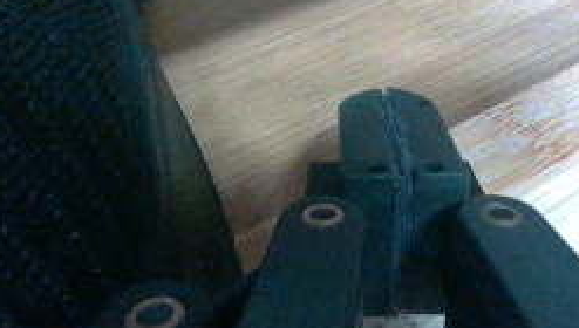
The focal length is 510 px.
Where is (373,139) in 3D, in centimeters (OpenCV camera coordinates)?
(1.4, -0.4, 8.5)

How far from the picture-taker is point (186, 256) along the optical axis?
0.09m

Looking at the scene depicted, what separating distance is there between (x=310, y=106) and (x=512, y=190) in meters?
0.05

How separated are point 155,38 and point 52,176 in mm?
69

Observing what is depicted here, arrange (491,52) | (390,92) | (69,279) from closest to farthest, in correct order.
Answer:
(69,279), (390,92), (491,52)

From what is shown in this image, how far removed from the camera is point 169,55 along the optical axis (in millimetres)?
139

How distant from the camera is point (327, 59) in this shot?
0.14 metres

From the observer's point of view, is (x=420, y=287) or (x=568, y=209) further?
(x=568, y=209)

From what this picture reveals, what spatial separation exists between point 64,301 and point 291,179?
57 millimetres

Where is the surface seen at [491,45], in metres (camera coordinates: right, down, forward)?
(0.056, -0.033, 0.134)

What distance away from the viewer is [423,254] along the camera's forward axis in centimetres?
8.1

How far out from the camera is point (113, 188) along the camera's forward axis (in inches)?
3.24

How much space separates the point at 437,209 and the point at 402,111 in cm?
2.2

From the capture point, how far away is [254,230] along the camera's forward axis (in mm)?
97

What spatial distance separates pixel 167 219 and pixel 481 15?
106 mm

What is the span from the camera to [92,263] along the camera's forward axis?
0.08 m

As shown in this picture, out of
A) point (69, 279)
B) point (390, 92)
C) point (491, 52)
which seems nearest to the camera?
point (69, 279)

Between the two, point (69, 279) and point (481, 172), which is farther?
point (481, 172)

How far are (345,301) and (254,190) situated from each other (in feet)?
0.20

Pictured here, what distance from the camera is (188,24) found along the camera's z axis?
0.474 feet

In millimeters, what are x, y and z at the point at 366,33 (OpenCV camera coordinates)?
(22, -37, 139)

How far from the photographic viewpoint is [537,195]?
0.363 ft

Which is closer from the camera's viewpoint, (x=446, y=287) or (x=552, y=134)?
(x=446, y=287)
